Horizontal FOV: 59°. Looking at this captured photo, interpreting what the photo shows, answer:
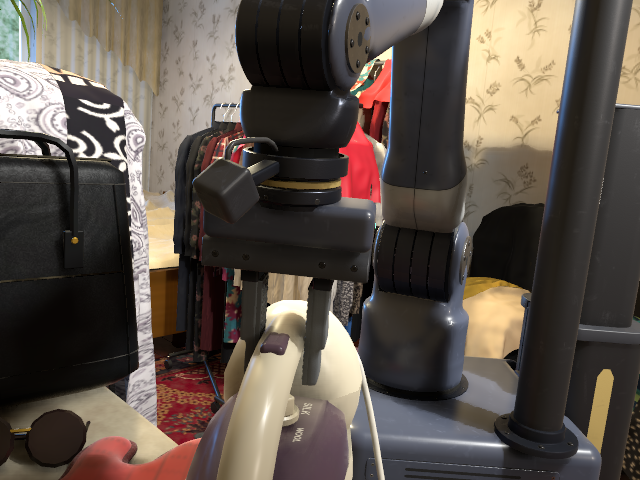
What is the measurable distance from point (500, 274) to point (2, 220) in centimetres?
232.4

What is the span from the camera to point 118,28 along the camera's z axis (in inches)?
182.25

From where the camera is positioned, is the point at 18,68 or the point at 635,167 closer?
the point at 635,167

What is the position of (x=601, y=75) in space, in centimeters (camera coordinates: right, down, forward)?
(27.4, -16.0, 55.3)

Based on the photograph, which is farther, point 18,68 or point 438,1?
point 18,68

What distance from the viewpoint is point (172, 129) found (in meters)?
4.917

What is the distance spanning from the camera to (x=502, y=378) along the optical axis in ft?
2.643

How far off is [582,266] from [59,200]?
576 millimetres

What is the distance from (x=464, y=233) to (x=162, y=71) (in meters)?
4.763

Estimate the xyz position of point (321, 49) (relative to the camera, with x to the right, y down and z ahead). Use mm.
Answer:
(1, -107, 319)

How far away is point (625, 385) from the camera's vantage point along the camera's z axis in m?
0.707

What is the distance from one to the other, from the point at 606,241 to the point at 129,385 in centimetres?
103.1

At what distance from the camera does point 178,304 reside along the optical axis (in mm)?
2727

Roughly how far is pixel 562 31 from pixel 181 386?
2.396 meters

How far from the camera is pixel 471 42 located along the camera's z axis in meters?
2.898

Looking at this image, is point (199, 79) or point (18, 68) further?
point (199, 79)

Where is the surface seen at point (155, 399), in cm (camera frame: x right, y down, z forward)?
(-39.0, 37.8, 134.7)

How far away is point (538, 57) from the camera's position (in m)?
2.663

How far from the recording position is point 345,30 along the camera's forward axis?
1.068 ft

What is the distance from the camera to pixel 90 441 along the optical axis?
0.580 meters

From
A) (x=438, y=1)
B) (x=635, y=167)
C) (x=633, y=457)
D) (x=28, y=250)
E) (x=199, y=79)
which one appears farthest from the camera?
(x=199, y=79)

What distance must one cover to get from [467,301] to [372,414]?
179.0 cm

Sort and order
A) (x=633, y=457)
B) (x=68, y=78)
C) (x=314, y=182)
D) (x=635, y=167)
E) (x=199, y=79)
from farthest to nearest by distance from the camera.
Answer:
(x=199, y=79), (x=633, y=457), (x=68, y=78), (x=635, y=167), (x=314, y=182)
